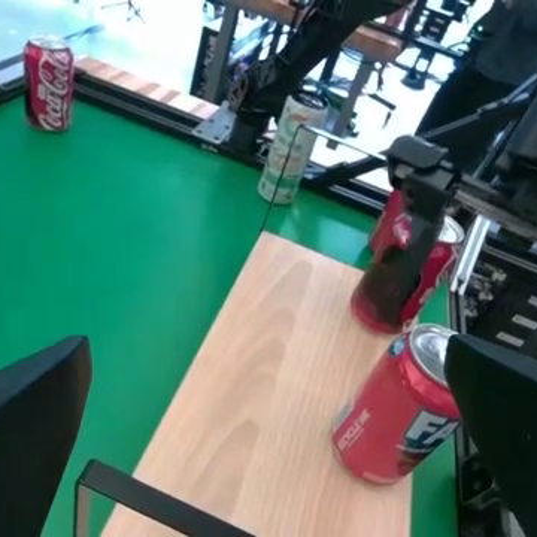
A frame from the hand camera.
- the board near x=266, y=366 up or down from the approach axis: down
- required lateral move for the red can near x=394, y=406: right
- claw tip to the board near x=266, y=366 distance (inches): 12
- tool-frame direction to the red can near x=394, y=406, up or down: down
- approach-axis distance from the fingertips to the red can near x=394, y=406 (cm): 17
